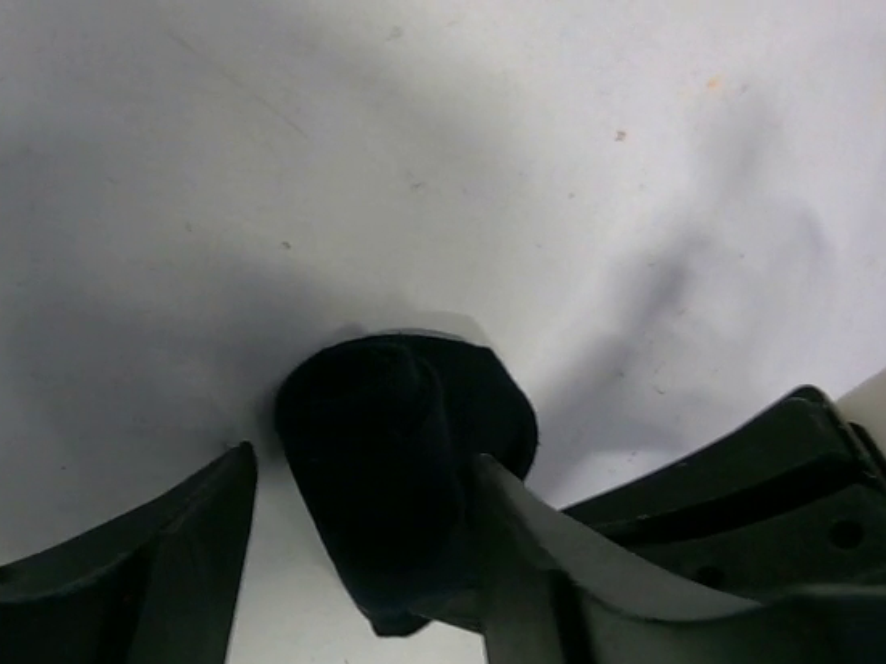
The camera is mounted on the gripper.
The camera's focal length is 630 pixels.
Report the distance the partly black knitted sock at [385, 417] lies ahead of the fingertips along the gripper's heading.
Still 12 millimeters.
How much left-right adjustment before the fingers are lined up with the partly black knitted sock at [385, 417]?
6 millimeters to the right, roughly.
